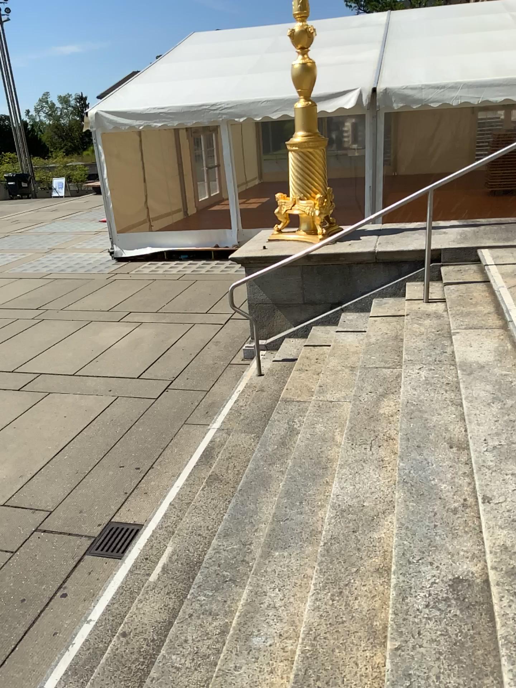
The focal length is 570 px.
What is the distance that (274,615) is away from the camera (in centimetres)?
224

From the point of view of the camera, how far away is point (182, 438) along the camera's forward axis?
4492 mm

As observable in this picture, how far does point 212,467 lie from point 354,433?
3.51 ft

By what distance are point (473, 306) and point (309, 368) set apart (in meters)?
1.40

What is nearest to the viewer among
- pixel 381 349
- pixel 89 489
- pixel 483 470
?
pixel 483 470

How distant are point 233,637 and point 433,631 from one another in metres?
0.80

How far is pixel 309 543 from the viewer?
258 centimetres

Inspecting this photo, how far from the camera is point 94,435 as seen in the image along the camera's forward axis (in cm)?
476

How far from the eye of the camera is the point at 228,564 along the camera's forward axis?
8.98ft

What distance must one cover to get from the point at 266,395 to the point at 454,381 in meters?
1.84

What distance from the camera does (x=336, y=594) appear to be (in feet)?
7.05

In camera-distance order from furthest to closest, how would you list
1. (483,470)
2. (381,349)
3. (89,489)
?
1. (381,349)
2. (89,489)
3. (483,470)

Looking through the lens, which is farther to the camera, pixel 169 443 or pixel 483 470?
pixel 169 443

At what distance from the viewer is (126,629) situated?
265 centimetres

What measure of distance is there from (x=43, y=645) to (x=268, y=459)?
1567mm

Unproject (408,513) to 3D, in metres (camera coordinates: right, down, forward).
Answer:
(0.62, 0.73, 2.34)

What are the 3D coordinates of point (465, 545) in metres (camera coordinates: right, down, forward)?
(0.77, 0.77, 2.11)

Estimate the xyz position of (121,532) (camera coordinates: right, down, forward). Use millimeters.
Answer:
(-851, 1225, 3574)

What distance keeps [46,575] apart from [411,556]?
2246mm

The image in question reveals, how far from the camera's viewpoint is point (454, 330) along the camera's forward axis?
396 centimetres

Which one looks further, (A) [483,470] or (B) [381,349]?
(B) [381,349]

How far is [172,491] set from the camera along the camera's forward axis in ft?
12.2

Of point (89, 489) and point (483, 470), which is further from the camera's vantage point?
point (89, 489)
